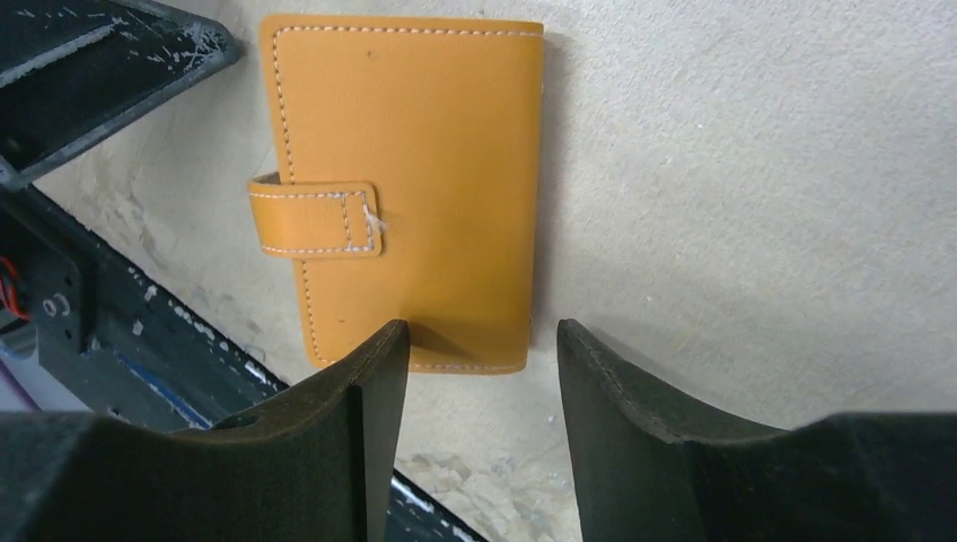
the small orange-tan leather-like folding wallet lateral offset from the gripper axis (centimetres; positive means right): -2.5
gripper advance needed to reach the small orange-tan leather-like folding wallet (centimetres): 2.0
